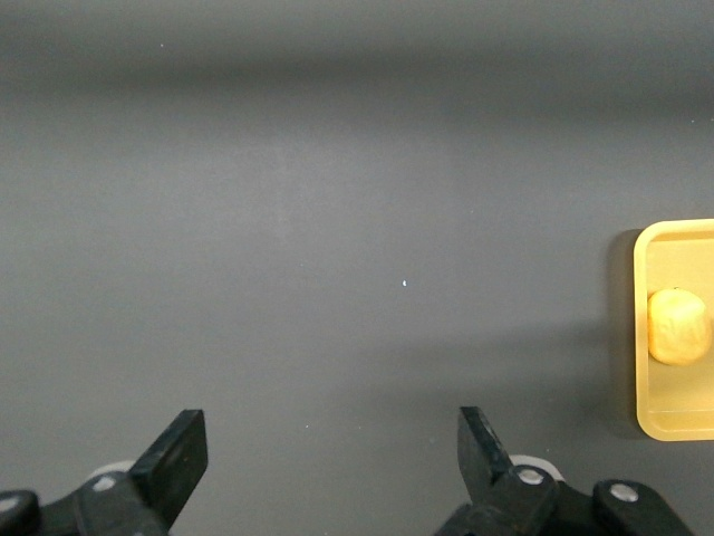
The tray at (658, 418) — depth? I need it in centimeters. The range from the camera to the tray at (658, 418) is 52.9 cm.
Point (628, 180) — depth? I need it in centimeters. The range from the camera to point (628, 180) is 52.8 cm.
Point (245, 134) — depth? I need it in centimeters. The range from the camera to point (245, 134) is 53.4 cm.
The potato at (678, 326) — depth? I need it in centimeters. The range from the camera to the potato at (678, 326) is 48.3 cm.
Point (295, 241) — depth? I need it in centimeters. The range from the camera to point (295, 241) is 54.0 cm.
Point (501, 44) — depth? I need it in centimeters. The range from the camera to point (501, 44) is 52.2 cm.
